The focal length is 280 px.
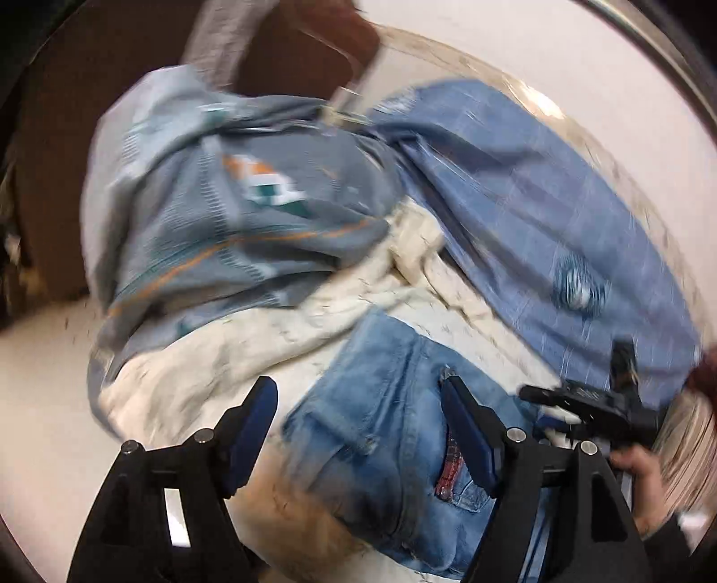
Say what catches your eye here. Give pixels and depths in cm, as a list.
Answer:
- cream leaf-print sheet [223,371]: 17.7 cm
- grey patterned garment [246,215]: 18.7 cm
- blue checked cloth [537,201]: 44.8 cm

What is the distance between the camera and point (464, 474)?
18.4 cm

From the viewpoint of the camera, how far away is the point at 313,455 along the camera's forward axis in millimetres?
154

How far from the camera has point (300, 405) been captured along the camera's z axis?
16.7 cm

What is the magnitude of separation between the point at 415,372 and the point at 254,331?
0.13 meters

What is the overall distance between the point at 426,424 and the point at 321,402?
83 millimetres

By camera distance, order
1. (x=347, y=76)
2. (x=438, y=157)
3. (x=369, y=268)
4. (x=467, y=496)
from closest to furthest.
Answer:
(x=467, y=496) < (x=369, y=268) < (x=438, y=157) < (x=347, y=76)

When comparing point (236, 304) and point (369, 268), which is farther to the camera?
point (369, 268)

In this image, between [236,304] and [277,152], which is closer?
[236,304]

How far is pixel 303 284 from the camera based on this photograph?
266mm

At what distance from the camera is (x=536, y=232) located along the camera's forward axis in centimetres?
46.1

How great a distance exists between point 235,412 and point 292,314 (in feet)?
0.52

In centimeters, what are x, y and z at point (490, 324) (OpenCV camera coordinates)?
(24.0, 3.0, 45.4)

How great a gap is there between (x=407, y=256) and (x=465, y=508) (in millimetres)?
317

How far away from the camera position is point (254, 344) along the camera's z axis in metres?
0.19

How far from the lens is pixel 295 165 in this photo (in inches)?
10.50

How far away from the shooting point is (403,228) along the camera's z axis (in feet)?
1.23

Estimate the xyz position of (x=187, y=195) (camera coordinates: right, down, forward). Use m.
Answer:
(-0.118, -0.077, 0.152)
